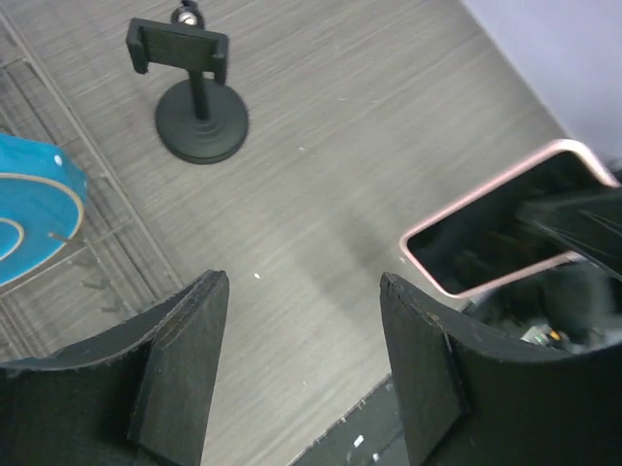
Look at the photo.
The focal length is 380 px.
The spot at pixel [477, 252] appears at a camera distance of 0.30 metres.
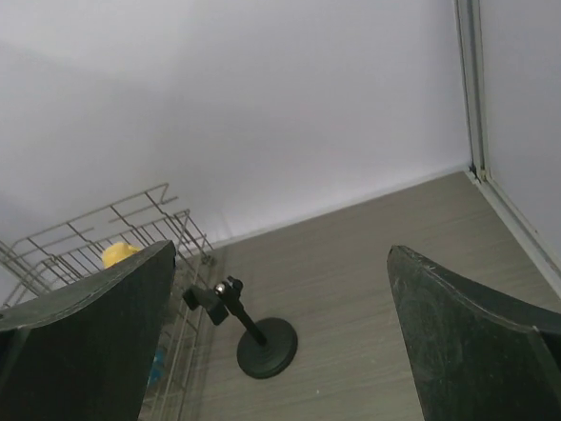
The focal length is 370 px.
The spot at pixel [28, 323] appears at a camera distance of 0.07 metres.
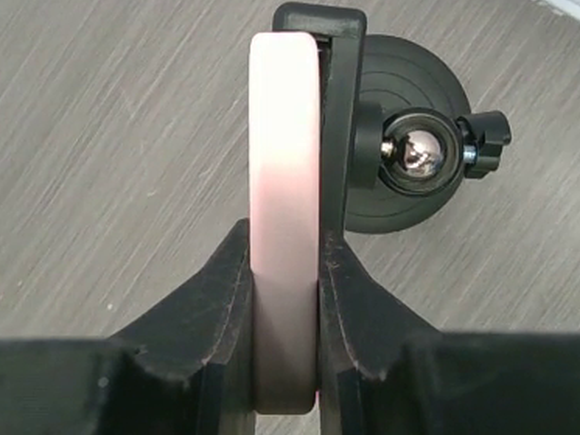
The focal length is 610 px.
The spot at pixel [87, 107] appears at a camera distance of 0.52 metres.
